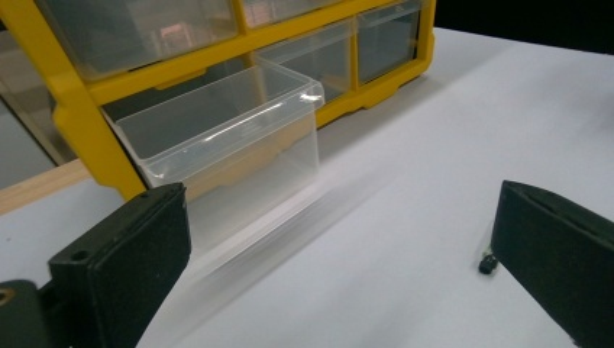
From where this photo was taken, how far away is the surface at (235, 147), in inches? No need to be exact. I'd estimate 7 in.
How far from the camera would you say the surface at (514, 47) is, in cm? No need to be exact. It's about 47 cm away.
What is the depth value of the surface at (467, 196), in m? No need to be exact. Around 0.26 m.
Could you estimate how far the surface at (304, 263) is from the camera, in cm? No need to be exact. I'd say 22 cm.
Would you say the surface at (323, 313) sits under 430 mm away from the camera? yes
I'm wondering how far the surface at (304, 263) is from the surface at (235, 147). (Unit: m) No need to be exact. Just about 0.10 m.
